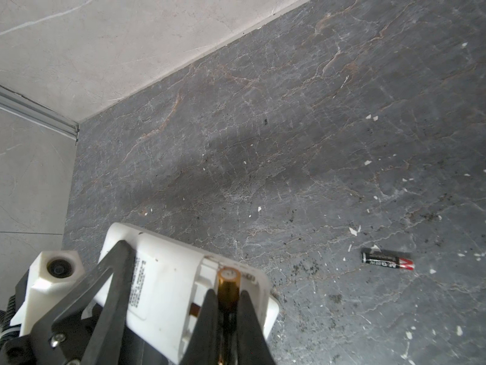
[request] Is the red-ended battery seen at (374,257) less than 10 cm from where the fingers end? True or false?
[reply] False.
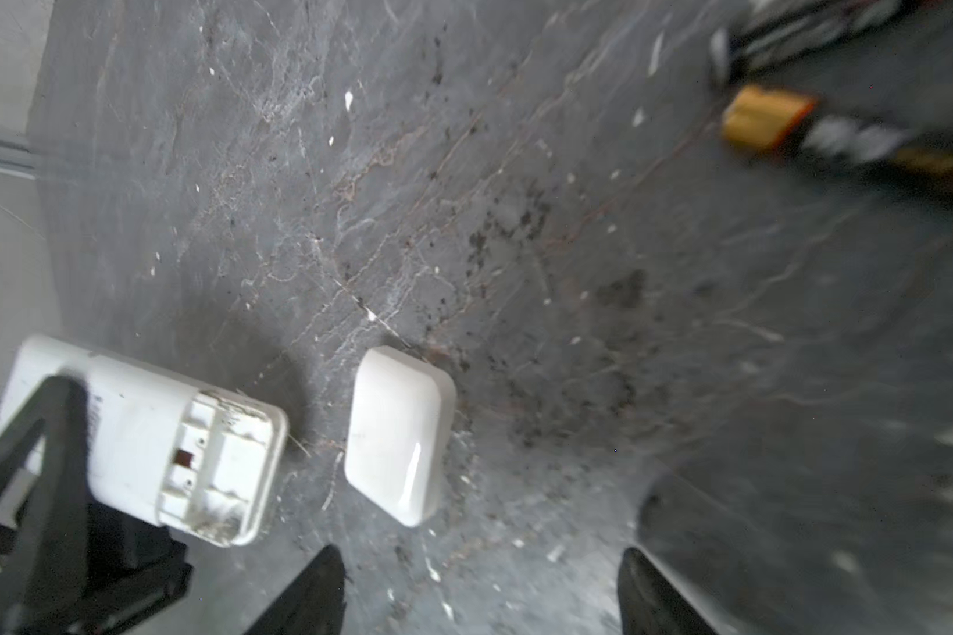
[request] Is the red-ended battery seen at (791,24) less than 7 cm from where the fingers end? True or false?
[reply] False.
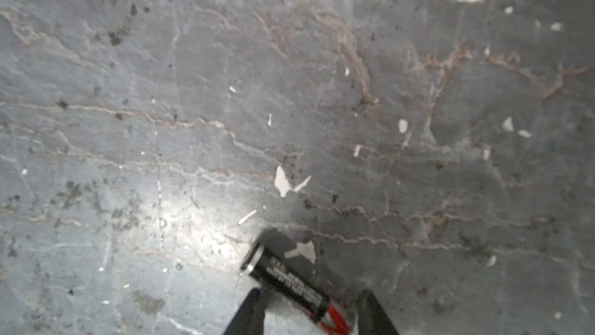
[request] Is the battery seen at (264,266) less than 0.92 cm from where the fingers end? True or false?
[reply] False.
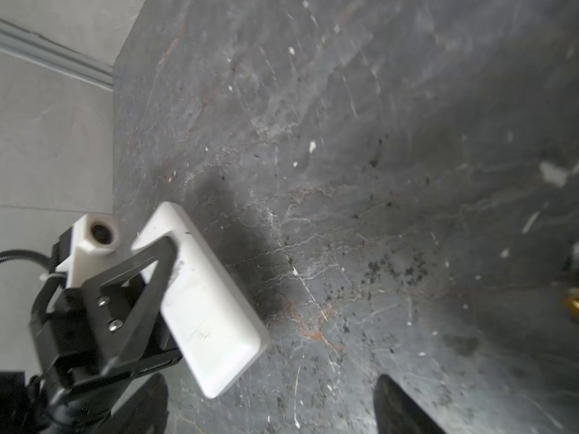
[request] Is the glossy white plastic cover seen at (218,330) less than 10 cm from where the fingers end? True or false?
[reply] True.
